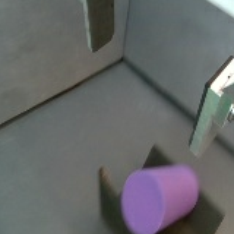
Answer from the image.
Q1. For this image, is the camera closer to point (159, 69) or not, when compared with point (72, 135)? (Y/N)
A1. N

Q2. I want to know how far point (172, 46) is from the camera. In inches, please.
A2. 18.4 in

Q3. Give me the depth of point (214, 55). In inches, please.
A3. 16.5 in

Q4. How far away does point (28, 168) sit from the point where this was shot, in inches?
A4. 13.9 in

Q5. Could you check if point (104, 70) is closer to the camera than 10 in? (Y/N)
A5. N

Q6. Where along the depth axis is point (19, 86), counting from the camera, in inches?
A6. 16.3 in

